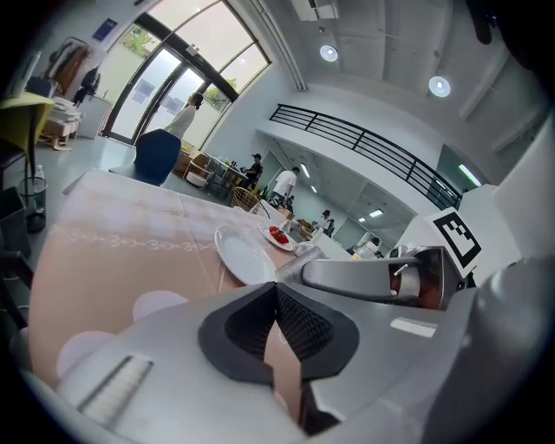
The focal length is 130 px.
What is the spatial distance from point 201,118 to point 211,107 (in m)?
0.40

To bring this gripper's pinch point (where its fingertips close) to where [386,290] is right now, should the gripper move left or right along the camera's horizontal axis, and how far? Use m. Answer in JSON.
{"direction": "right", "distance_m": 0.071}

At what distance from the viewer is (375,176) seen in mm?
2471

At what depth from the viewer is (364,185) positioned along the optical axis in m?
3.23

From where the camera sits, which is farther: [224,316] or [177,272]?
[177,272]

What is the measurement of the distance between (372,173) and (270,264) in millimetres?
3318

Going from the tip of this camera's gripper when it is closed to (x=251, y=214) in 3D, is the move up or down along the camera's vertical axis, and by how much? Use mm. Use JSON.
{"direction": "up", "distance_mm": 75}

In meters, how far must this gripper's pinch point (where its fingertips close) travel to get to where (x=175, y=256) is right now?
0.14

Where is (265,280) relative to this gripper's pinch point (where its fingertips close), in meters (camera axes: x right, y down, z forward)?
(-0.028, 0.052, 0.103)

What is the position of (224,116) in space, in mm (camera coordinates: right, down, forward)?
(-1493, -2911, 2978)

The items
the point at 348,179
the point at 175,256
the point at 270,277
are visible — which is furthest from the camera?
the point at 348,179

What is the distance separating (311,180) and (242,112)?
3532mm

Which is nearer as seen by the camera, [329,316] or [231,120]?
[329,316]

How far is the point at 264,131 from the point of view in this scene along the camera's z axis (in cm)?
381.8

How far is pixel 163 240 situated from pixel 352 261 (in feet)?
0.74

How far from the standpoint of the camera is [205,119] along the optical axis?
2.79m

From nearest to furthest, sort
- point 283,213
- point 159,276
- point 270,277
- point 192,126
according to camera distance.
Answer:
point 159,276
point 270,277
point 283,213
point 192,126

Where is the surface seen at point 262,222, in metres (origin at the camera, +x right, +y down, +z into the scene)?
(-0.063, 0.012, 0.550)

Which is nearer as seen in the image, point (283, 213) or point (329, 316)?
point (329, 316)

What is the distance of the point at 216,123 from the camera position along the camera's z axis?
307.4 cm

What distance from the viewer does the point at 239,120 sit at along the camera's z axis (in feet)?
10.77

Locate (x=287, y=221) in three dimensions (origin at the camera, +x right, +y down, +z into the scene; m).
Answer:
(0.136, 0.025, 1.722)

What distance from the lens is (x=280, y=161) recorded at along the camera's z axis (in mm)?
5257

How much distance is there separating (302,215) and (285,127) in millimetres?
3328

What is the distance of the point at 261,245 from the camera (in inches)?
13.66

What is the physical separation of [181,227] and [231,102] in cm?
456.4

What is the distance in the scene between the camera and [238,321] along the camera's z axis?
0.200 feet
